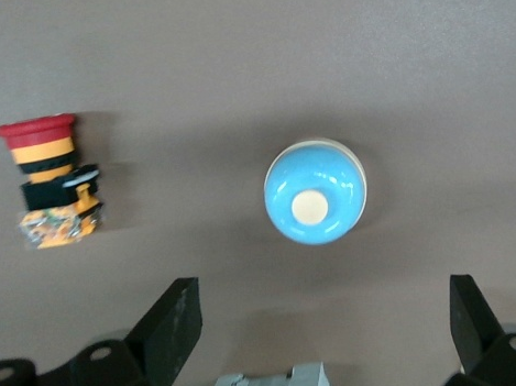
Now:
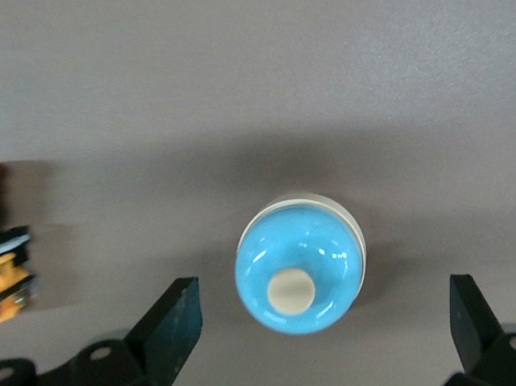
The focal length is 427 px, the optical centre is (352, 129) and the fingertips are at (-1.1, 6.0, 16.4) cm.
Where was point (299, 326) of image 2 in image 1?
[314, 237]
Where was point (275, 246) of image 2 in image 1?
[296, 175]
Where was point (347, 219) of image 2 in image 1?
[352, 159]
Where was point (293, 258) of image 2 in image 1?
[311, 183]
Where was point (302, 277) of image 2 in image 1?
[317, 196]
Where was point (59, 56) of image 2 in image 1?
[119, 27]
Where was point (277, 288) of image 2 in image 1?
[299, 204]
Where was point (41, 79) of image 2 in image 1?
[104, 46]
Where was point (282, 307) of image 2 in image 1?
[302, 218]
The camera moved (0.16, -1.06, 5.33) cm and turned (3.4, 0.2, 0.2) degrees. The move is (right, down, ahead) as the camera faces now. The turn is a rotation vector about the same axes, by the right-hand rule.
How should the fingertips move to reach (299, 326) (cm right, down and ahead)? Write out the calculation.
Same point in image 1: (314, 237)
Lens distortion: small
Without the rotation = (314, 237) rotated by (-3.4, -0.2, -0.2) degrees = (312, 265)
Parallax in y = 265 - 326 = -61 px
Pixels from centre = 265 - 129 = 136 px
Depth = (focal length * move down - pixels from centre * move ahead) / parallax = (427 * (-1.06) - 136 * 5.33) / (-61) = (-452.62 - 724.88) / (-61) = -1177.5 / (-61) = 19.3 cm
Right of the camera = (x - centre x) * depth / focal length = (299 - 352) * 19.3 / 427 = -2.4 cm
Down from the camera = (y - centre y) * depth / focal length = (326 - 129) * 19.3 / 427 = 8.9 cm
Offset = (right, down, depth) - fingertips = (-2.4, 8.9, 19.3) - (-1.1, 6.0, 16.4) = (-1.3, 2.9, 2.9) cm
Would the fingertips close on that exact spot? no
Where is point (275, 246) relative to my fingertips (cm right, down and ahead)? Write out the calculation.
Same point in image 1: (296, 175)
Lens distortion: small
Without the rotation = (296, 175) rotated by (-3.4, -0.2, -0.2) degrees = (294, 201)
Parallax in y = 201 - 246 = -45 px
Pixels from centre = 201 - 129 = 72 px
Depth = (focal length * move down - pixels from centre * move ahead) / parallax = (427 * (-1.06) - 72 * 5.33) / (-45) = (-452.62 - 383.76) / (-45) = -836.38 / (-45) = 18.6 cm
Right of the camera = (x - centre x) * depth / focal length = (275 - 352) * 18.6 / 427 = -3.4 cm
Down from the camera = (y - centre y) * depth / focal length = (246 - 129) * 18.6 / 427 = 5.1 cm
Offset = (right, down, depth) - fingertips = (-3.4, 5.1, 18.6) - (-1.1, 6.0, 16.4) = (-2.3, -0.9, 2.2) cm
Would the fingertips close on that exact spot? no
